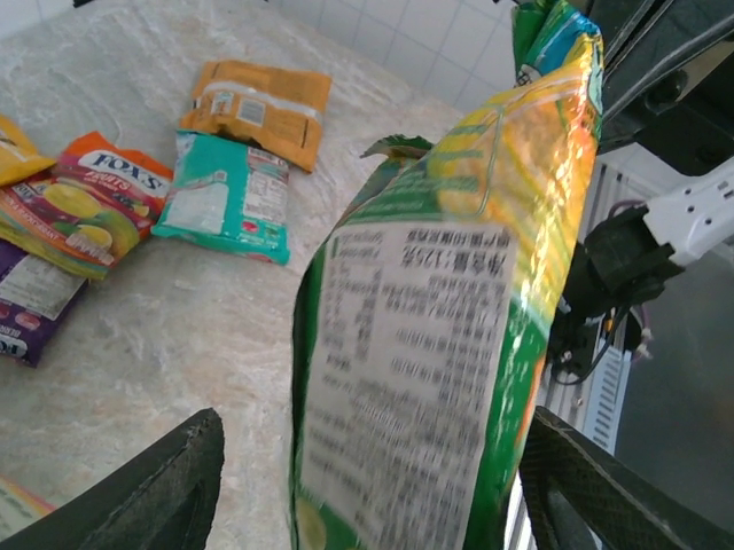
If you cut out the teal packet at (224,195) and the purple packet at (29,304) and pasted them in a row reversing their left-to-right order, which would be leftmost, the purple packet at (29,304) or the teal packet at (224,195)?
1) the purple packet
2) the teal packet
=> 2)
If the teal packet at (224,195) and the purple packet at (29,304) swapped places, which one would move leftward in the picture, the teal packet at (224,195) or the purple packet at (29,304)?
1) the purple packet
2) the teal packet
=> 2)
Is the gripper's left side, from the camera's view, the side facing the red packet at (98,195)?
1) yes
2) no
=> 1)
